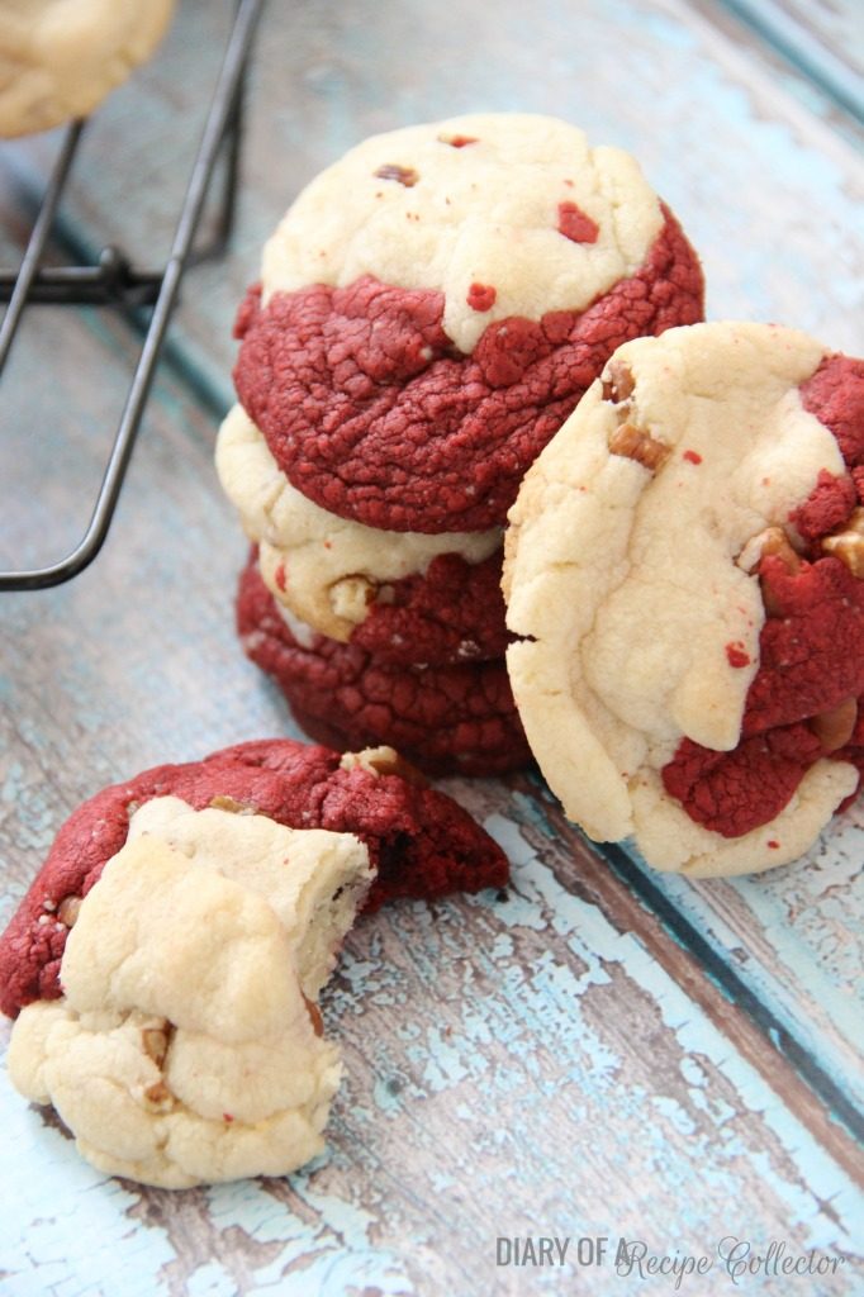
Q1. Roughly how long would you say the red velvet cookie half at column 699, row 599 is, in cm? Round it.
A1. 8 cm.

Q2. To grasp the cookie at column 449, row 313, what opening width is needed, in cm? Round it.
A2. 7 cm.

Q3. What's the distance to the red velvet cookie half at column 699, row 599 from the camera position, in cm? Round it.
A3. 30 cm.

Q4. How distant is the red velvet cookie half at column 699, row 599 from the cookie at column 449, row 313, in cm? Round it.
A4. 6 cm.

